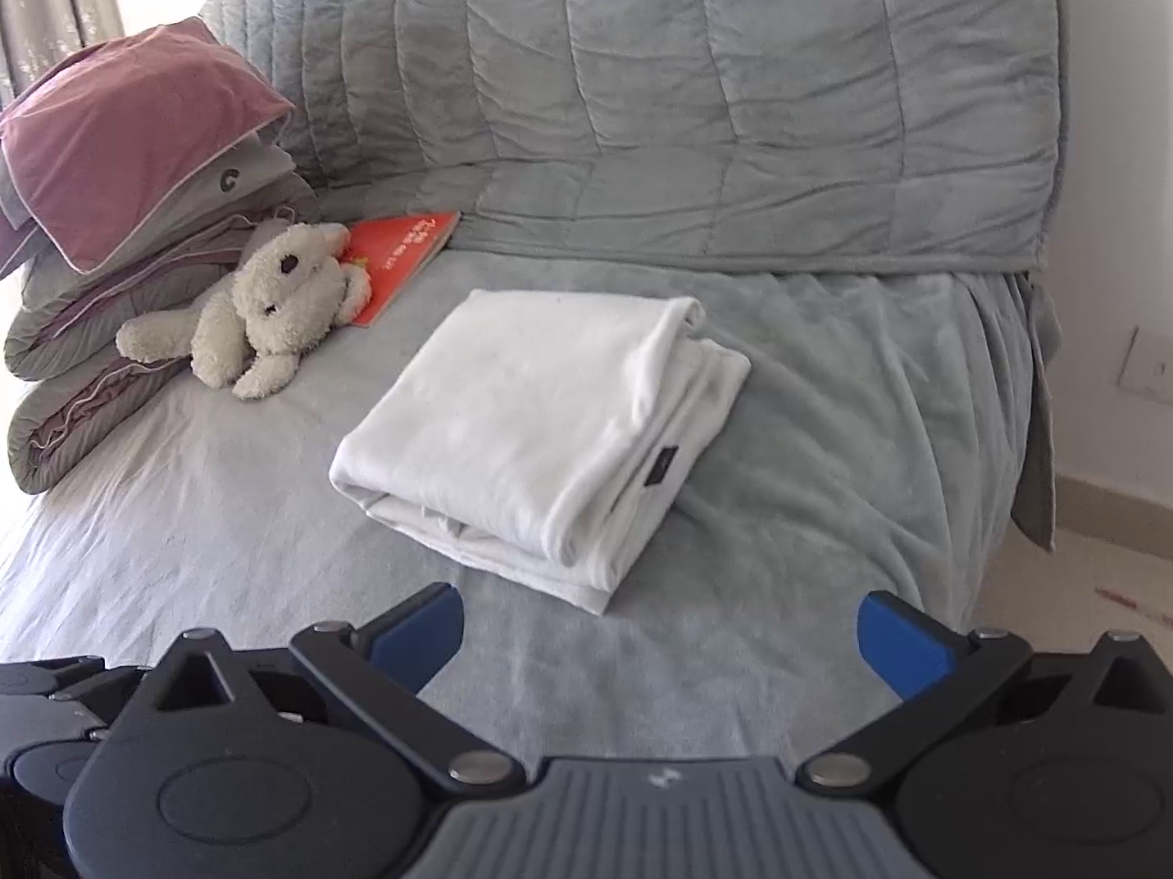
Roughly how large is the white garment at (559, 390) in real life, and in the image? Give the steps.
Real size ≈ 17.8 cm
Opposite edges: (451, 558), (621, 296)
Apparent size = √((621 - 451)² + (558 - 296)²) = 312 px
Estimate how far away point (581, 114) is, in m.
0.52
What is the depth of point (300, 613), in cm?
31.6
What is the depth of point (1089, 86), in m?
0.39
